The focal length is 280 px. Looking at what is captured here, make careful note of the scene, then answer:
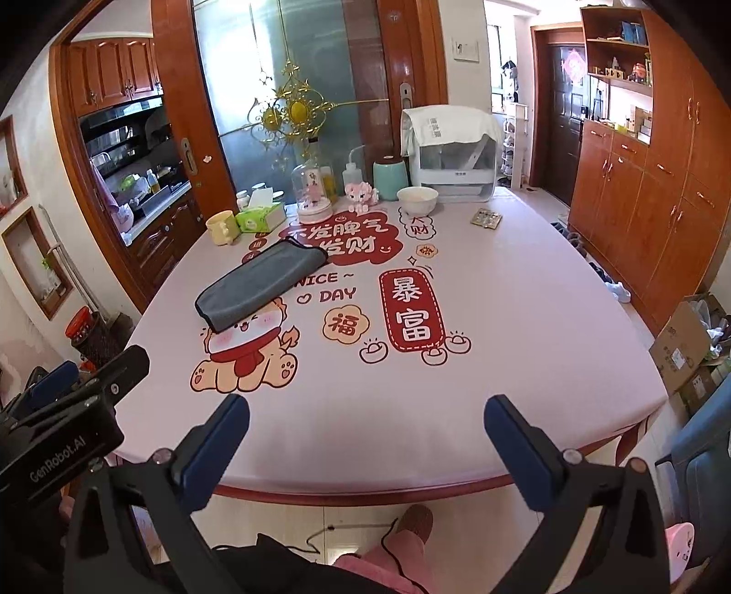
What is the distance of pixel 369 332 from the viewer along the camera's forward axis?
0.461 meters

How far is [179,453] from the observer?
0.066m

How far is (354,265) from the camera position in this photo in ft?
1.974

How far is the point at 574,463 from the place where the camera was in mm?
59

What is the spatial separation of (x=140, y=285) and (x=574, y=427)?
1816 millimetres

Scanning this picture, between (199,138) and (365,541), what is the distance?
5.107 ft

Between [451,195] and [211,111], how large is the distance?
34.39 inches

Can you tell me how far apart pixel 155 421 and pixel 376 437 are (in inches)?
15.21

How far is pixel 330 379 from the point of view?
0.405 m

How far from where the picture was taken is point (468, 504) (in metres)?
0.798

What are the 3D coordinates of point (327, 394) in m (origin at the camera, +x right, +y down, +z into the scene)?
(-0.056, 0.115, 0.387)

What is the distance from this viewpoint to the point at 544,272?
0.521 m

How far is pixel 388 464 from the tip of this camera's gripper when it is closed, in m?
0.232

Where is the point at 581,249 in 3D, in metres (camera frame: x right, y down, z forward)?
(1.650, -0.498, 1.646)

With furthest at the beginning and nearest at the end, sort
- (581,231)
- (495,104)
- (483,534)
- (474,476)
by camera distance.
(495,104) > (581,231) > (483,534) > (474,476)

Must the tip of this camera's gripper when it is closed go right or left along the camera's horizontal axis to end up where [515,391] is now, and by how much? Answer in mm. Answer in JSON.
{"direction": "right", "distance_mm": 211}

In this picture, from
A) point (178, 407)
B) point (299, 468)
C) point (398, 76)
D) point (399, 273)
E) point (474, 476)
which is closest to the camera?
point (474, 476)

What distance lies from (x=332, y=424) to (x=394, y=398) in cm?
9.2

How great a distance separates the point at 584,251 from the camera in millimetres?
1653

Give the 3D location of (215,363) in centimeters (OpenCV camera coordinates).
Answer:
(-27.3, 8.9, 44.6)

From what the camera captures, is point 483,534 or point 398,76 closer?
point 398,76

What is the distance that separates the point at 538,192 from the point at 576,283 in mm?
2993

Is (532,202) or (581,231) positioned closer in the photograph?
(581,231)

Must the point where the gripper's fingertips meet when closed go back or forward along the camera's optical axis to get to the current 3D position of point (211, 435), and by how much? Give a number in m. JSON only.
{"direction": "back", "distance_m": 0.051}

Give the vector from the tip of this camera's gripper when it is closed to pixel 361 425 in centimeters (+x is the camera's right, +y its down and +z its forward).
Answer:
(-0.8, 10.9, 21.9)

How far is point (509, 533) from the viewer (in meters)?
0.676

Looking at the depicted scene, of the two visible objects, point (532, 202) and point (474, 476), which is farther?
point (532, 202)
